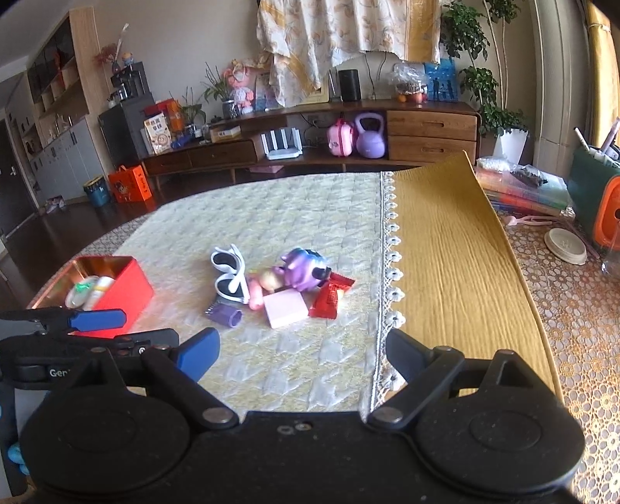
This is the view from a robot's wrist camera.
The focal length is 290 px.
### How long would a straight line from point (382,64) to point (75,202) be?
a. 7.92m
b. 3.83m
b

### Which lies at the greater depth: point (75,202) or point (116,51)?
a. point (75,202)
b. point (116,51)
a

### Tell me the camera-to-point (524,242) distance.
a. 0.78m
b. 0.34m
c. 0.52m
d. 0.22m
b

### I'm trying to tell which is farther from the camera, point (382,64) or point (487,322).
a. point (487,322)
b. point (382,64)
b

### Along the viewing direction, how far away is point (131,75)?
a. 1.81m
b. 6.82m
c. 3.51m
a

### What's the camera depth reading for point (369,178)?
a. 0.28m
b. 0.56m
b

